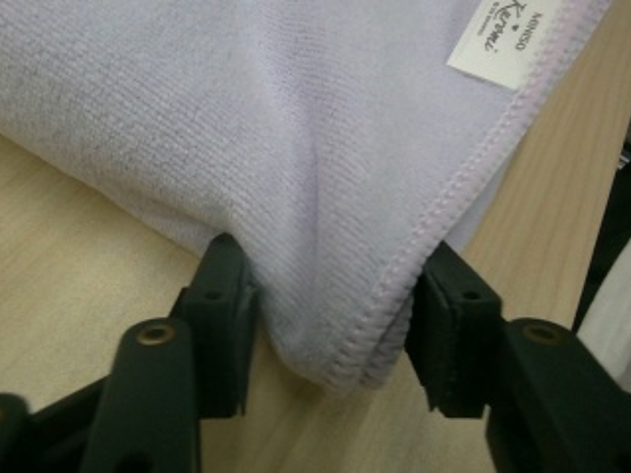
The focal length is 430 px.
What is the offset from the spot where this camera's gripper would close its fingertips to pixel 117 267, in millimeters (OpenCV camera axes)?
(-59, 1, 7)

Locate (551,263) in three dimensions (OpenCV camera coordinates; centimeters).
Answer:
(7.6, 0.9, 14.3)

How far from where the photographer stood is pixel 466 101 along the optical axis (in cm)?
12.4

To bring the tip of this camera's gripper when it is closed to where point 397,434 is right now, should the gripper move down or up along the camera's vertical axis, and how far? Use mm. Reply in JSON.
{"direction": "down", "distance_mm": 49}

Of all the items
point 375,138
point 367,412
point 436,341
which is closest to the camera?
point 436,341

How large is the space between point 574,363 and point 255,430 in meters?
0.08

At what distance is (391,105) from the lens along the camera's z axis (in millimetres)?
117

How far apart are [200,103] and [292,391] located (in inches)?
3.19

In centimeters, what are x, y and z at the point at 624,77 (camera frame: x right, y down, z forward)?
(13.0, -6.7, 19.1)

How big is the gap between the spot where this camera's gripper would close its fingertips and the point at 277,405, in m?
0.04

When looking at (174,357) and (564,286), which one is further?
(564,286)

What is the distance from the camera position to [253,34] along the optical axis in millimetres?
125

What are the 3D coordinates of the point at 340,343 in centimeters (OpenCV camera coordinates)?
(0.5, 2.1, 8.6)

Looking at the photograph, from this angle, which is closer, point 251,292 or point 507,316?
point 251,292

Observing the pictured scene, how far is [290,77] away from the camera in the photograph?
11.8 centimetres

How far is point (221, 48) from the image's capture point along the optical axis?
0.11m

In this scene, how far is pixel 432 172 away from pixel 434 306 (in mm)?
34

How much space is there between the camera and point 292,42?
12.9 cm

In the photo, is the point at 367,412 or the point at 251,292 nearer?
the point at 251,292

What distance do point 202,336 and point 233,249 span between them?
24 mm

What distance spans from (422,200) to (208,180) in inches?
1.86

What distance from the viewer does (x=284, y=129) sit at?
0.338ft

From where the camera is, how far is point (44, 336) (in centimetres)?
10.8

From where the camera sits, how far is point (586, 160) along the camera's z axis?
0.542ft

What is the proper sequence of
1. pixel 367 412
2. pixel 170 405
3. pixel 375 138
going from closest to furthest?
pixel 170 405 → pixel 375 138 → pixel 367 412

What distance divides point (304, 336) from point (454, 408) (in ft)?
0.10

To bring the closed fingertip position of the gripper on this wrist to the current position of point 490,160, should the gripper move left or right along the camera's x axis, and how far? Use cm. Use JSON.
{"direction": "right", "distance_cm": 4.0}
